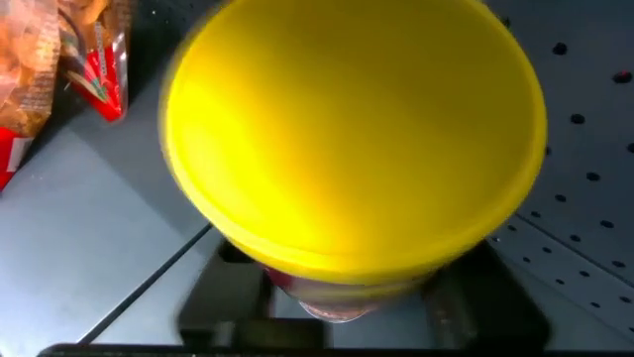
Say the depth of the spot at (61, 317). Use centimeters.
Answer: I'd say 24.0 cm.
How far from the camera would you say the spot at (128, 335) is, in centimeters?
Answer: 23.4 cm, roughly.
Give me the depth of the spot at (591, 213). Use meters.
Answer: Around 0.191 m.
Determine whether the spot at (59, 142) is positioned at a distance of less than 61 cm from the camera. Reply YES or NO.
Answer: YES
